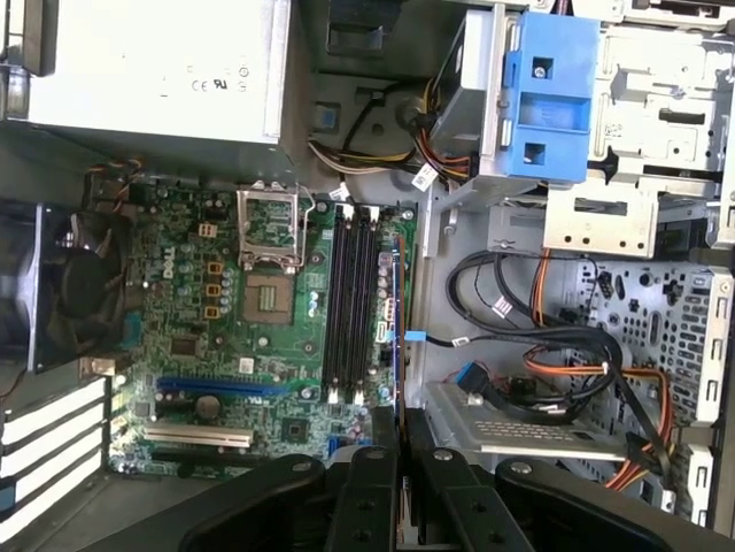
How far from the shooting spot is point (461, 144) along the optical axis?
0.338 metres

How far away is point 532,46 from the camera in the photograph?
225 millimetres

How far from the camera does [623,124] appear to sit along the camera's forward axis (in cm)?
23.8

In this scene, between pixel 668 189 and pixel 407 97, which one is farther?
pixel 407 97

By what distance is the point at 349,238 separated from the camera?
37.4 cm

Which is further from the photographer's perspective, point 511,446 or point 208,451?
point 208,451

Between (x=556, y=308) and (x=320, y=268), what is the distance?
21.2 cm

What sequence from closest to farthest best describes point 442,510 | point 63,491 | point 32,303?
point 442,510 → point 32,303 → point 63,491

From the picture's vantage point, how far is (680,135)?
23.9 centimetres

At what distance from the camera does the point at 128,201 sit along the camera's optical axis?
34.9cm

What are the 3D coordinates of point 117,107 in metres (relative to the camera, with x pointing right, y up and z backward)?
(-0.130, 0.090, -0.232)

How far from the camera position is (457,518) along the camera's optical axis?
0.084 meters

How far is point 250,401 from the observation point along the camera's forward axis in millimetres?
384

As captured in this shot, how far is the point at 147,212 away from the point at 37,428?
17.6 cm

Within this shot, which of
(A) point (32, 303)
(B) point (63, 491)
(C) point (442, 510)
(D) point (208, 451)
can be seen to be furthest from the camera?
(D) point (208, 451)

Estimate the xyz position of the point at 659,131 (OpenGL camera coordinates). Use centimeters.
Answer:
(15.5, 8.0, -23.9)

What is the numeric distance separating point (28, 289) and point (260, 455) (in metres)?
0.225

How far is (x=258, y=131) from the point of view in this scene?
0.771 feet

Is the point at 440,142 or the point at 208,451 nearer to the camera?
the point at 440,142

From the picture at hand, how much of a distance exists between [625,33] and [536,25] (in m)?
0.052

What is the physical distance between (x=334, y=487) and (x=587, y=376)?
324mm

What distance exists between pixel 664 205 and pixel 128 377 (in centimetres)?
41.5

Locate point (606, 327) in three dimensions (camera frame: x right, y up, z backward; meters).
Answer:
(0.187, -0.036, -0.353)
